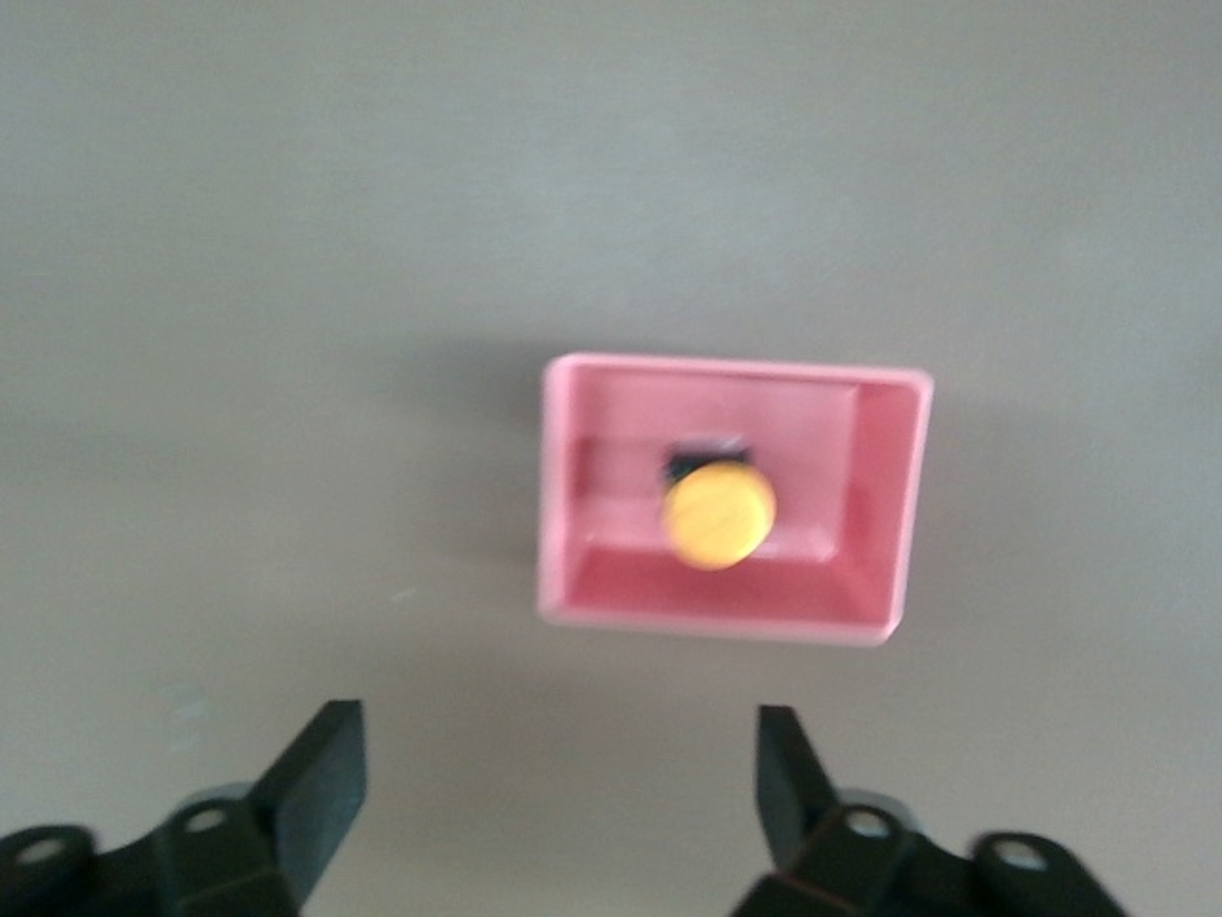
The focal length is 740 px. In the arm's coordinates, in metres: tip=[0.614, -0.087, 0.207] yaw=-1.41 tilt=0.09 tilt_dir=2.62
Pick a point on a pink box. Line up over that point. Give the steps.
Pink box: pixel (716, 621)
Spot straight below the gripper: (614, 503)
Gap right in the picture ≈ 0.046 m
Gap up in the picture ≈ -0.036 m
Picture right, in the arm's axes = (cos(yaw), sin(yaw)) = (cos(-1.41), sin(-1.41)) = (0.160, -0.987)
Picture up, in the arm's axes = (-sin(yaw), cos(yaw)) = (0.987, 0.160)
Move = gap right · picture right + gap up · picture up = 0.046 · (0.160, -0.987) + (-0.036) · (0.987, 0.160) = (-0.028, -0.051) m
Goal = tip + move = (0.614, -0.087) + (-0.028, -0.051) = (0.586, -0.138) m
Distance to move = √((-0.028)² + (-0.051)²) = 0.058 m
Lined up to begin with (within 0.02 m)? 0.058 ≥ 0.02, so no
